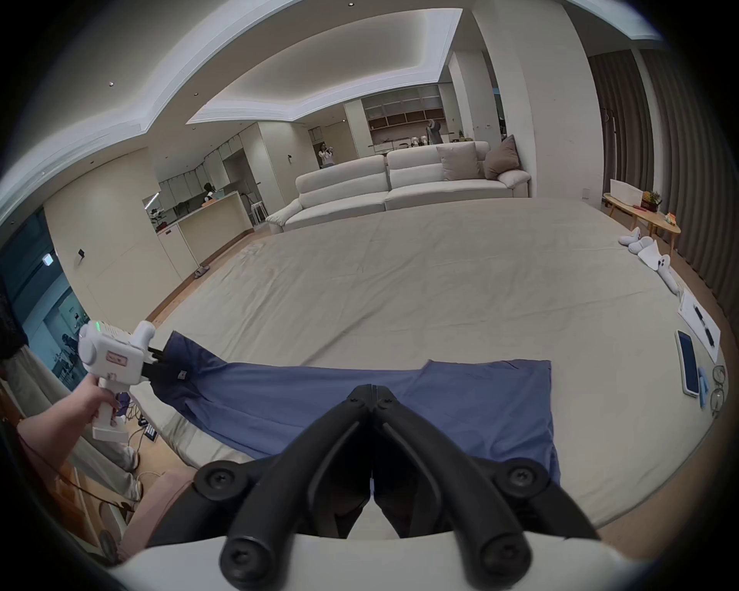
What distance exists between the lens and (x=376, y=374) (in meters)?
0.316

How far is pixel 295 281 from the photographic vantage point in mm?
633

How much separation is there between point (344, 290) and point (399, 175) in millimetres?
2103

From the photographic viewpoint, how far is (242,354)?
0.422 metres

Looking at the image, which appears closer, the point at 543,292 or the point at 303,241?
the point at 543,292

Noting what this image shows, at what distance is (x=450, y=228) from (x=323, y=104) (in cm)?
592.0

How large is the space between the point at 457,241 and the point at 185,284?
11.963ft

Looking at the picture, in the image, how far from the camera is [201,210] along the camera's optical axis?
9.533ft

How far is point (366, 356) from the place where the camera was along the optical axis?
0.353 metres

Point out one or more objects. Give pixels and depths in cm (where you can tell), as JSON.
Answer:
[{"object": "phone", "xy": [688, 367]}, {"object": "big beige sheet", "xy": [440, 279], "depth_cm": 46.8}]

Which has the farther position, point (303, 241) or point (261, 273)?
point (303, 241)

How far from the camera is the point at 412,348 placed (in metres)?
0.344

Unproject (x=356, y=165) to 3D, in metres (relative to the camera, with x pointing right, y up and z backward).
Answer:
(-0.144, 1.522, -2.260)

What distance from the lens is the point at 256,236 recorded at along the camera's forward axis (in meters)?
3.679

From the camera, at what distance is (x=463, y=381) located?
26.6cm

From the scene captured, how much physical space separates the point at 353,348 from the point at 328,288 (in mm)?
220

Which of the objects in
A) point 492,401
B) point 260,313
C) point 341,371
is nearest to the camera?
point 492,401

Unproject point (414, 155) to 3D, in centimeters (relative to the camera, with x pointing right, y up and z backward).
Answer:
(48.8, 151.3, -201.3)
